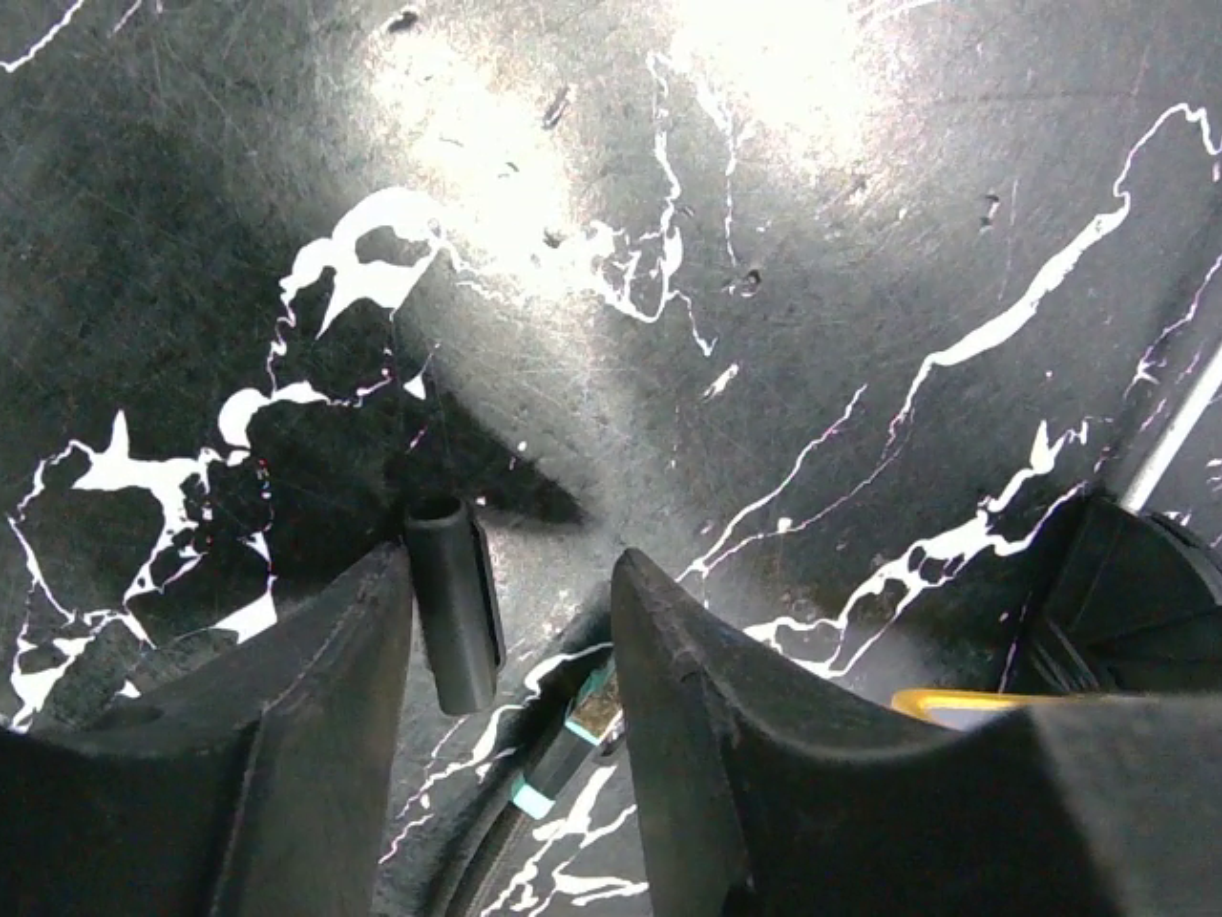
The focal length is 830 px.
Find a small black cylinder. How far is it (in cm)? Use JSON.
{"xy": [453, 581], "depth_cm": 14.5}
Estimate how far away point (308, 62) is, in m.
0.115
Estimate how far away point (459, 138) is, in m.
0.124
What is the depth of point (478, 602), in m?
0.150
